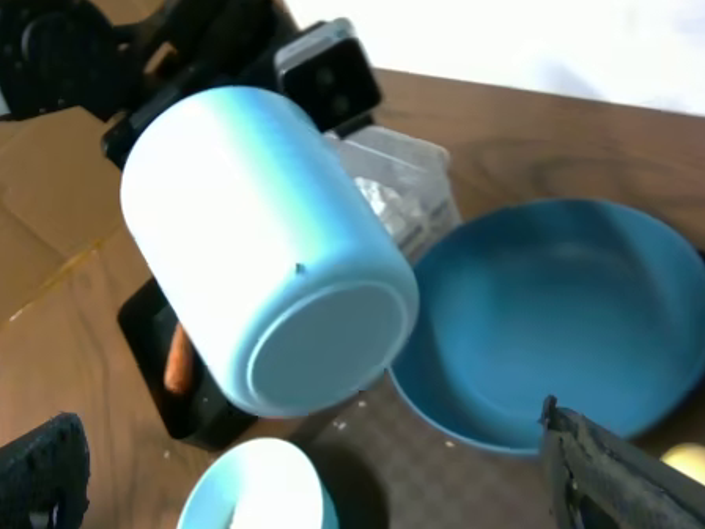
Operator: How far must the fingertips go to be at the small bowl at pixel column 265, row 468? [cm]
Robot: 30.3
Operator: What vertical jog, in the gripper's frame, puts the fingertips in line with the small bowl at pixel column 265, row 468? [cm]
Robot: down: 21.8
